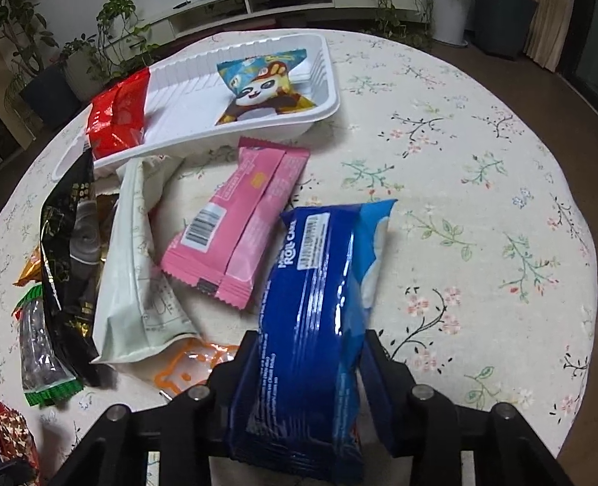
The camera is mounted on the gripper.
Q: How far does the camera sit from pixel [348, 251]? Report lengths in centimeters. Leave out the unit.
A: 10.8
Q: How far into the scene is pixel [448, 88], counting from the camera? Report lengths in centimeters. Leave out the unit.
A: 23.2
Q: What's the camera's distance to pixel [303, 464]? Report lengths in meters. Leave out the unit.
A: 0.080
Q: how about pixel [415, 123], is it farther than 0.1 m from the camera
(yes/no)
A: Yes.
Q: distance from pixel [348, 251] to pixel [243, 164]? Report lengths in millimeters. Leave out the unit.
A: 82
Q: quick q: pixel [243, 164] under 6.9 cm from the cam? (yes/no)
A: No.
